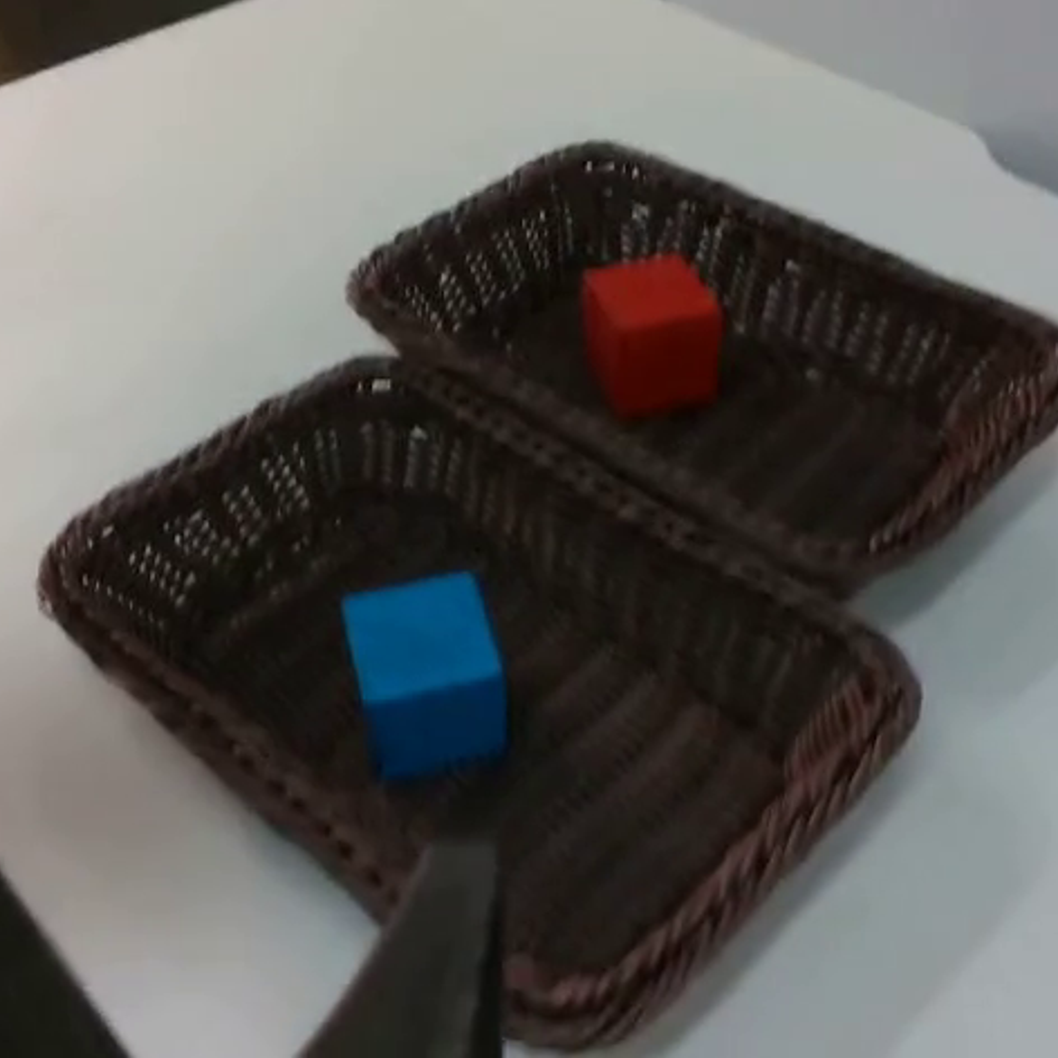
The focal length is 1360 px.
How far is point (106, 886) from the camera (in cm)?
47.8
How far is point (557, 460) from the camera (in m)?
0.540
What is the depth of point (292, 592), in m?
0.562
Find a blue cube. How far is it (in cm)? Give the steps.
Location: (420, 637)
Edge pixels: (409, 584), (450, 766)
Size in pixels = sqrt((450 - 409)**2 + (766 - 584)**2) = 187 px
Actual size ~ 6.7 cm
Depth = focal length * actual size / size in pixels = 1360 * 6.7 / 187 = 48.7 cm
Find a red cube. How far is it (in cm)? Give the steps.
Location: (648, 312)
Edge pixels: (643, 260), (667, 408)
Size in pixels = sqrt((667 - 643)**2 + (408 - 260)**2) = 150 px
Actual size ~ 6.8 cm
Depth = focal length * actual size / size in pixels = 1360 * 6.8 / 150 = 61.7 cm
